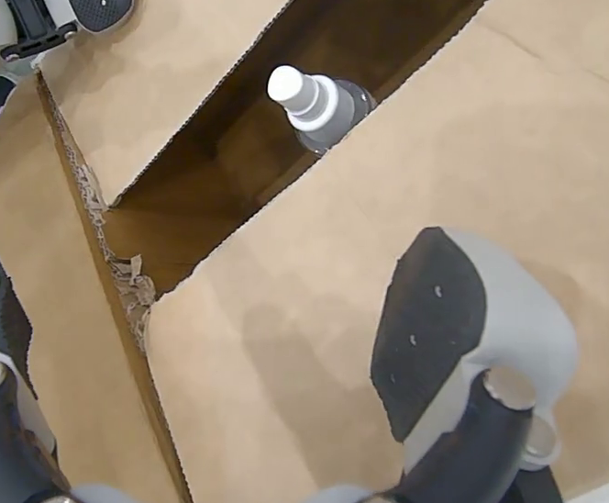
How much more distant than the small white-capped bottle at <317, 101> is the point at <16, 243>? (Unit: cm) 5.3 centimeters
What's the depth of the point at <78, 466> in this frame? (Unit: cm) 19.8 centimeters
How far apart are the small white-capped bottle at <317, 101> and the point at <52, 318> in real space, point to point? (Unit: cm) 16.9 centimeters
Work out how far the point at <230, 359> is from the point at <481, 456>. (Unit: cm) 11.9 centimeters
